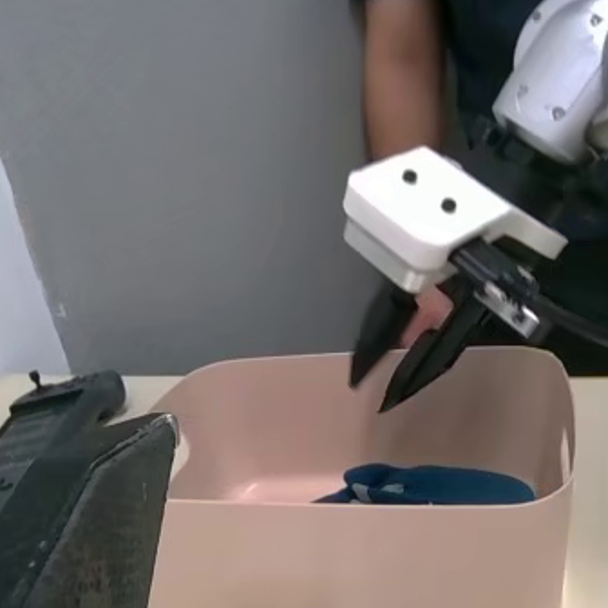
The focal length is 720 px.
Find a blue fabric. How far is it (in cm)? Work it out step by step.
Pixel: (373, 484)
Endpoints: (346, 484), (525, 484)
Size in pixels = 525 - 346 = 179 px
True size ~ 9.6 cm
Depth = focal length * true size / size in pixels = 720 * 9.6 / 179 = 38.6 cm
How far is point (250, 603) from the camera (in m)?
0.35
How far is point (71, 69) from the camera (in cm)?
70.8
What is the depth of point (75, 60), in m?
0.70
